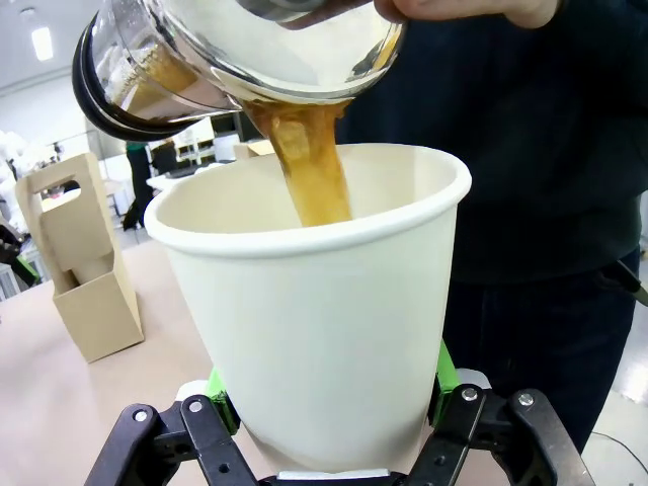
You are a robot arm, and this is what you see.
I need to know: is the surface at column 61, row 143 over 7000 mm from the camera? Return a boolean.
false
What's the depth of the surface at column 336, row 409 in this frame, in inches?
about 3.3 in
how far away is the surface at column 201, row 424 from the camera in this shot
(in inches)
about 3.5 in
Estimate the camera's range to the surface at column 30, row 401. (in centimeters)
about 29.4 cm
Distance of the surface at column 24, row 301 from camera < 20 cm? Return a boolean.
false
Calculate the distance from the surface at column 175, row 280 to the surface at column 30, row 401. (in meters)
about 0.295 m
